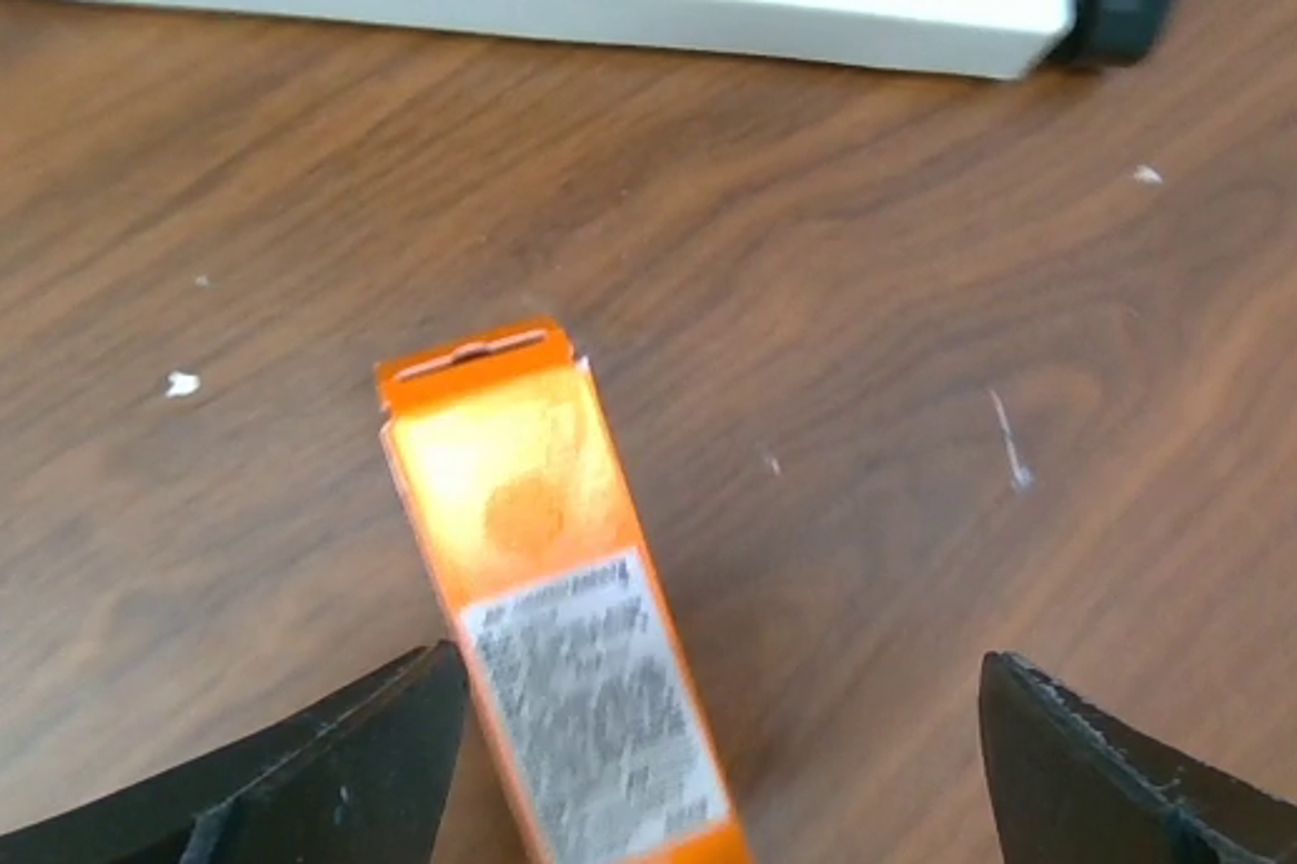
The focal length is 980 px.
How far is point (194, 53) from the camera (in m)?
0.191
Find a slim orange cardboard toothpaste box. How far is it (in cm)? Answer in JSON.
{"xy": [497, 442], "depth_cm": 17.4}
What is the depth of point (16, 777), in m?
0.180
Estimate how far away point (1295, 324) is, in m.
0.268
